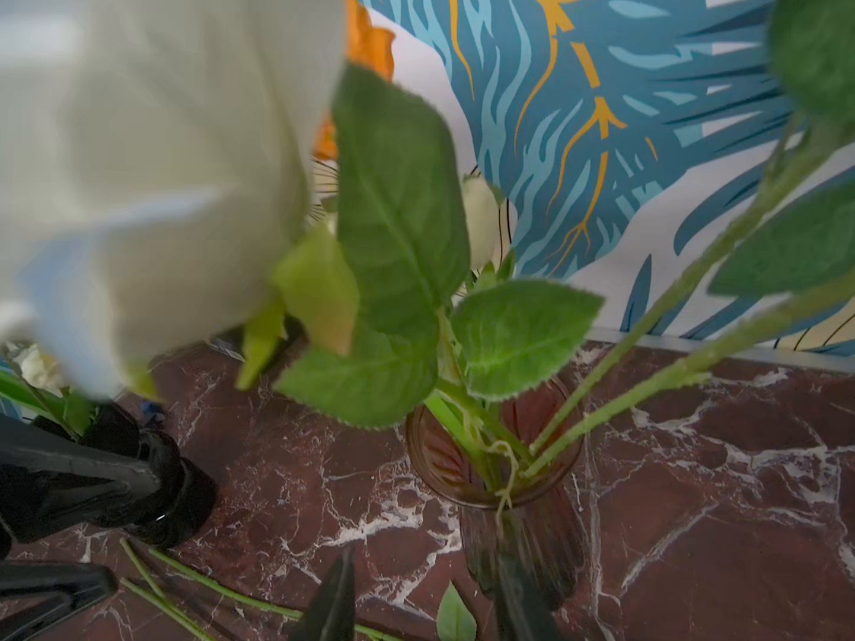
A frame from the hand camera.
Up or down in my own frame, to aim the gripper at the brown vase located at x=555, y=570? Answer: down
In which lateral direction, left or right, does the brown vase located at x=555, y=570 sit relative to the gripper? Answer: right
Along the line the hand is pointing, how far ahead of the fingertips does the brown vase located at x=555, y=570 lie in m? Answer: 0.133
